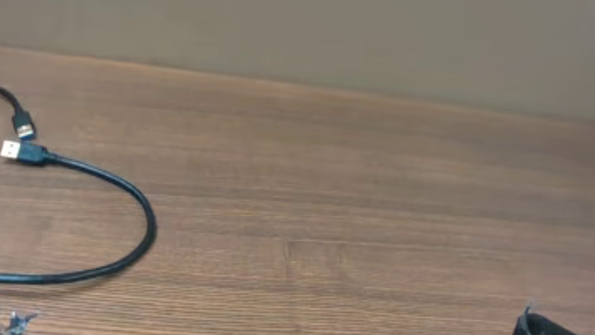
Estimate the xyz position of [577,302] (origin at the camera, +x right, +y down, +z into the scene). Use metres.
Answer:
(0.197, 0.095, 0.402)

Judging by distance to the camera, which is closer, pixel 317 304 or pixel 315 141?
pixel 317 304

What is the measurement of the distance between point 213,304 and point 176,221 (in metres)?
0.079

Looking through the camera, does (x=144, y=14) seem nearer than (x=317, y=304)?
No

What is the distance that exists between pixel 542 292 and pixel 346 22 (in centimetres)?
34.2

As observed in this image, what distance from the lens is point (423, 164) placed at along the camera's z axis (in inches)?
20.76

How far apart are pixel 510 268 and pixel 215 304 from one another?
0.742ft

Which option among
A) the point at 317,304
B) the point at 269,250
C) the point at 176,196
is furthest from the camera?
the point at 176,196

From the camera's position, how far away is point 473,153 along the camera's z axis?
0.570 metres

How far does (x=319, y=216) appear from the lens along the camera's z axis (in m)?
0.422

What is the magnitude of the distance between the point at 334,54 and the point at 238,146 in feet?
0.658

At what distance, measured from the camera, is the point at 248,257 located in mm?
367

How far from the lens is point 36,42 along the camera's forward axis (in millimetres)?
574

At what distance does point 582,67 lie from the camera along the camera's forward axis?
0.668 m

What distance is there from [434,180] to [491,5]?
9.26 inches

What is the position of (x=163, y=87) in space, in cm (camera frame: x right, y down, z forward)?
(-14.0, -8.3, 55.4)

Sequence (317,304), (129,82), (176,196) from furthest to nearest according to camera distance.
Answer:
(129,82) → (176,196) → (317,304)

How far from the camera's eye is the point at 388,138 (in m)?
0.561

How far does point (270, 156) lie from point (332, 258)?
130 millimetres

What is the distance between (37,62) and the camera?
0.544m

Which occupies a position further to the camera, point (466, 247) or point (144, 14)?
point (144, 14)

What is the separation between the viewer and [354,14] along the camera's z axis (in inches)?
23.55

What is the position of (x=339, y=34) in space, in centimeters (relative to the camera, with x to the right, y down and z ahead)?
(4.6, -15.0, 61.0)
